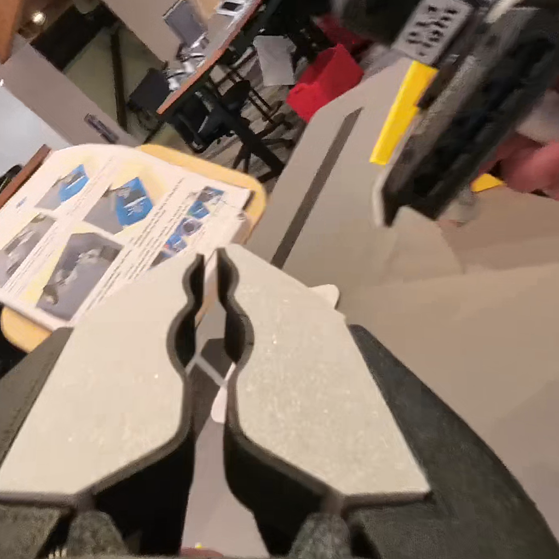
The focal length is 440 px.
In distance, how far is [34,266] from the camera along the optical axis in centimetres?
53.8

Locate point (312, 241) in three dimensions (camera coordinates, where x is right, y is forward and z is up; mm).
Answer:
(46, 763, 63)

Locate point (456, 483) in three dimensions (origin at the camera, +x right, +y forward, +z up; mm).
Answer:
(25, 68, -30)

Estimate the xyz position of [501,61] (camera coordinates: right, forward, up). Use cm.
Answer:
(8.2, 18.7, 8.3)

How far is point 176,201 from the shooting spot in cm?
58.3

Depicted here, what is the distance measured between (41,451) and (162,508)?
0.022 metres

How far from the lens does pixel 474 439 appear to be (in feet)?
0.249

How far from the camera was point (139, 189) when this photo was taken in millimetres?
593

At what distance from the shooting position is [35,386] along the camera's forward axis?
0.241ft

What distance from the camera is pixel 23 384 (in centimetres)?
7.3

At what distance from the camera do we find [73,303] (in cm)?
51.1

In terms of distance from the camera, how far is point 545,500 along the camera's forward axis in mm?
331

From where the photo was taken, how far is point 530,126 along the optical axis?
0.906 ft
